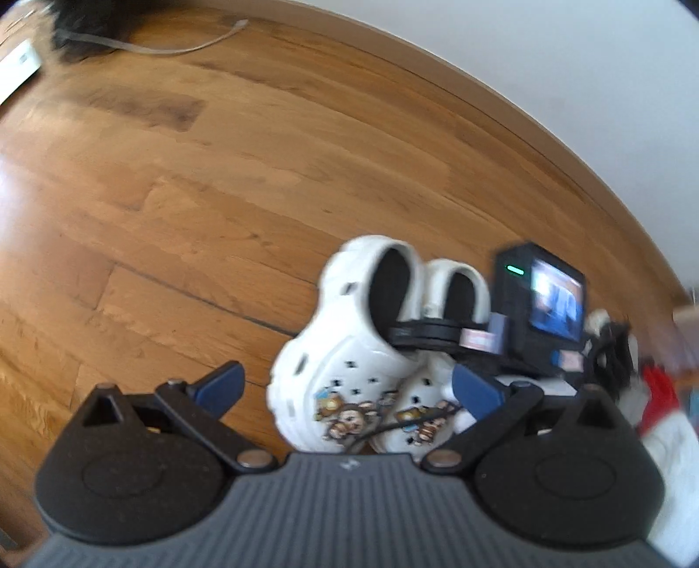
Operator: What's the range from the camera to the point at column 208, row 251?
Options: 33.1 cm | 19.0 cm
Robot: 33.1 cm
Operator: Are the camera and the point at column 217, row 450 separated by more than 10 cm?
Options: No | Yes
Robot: No
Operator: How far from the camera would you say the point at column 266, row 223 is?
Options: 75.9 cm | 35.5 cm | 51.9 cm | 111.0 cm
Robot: 35.5 cm
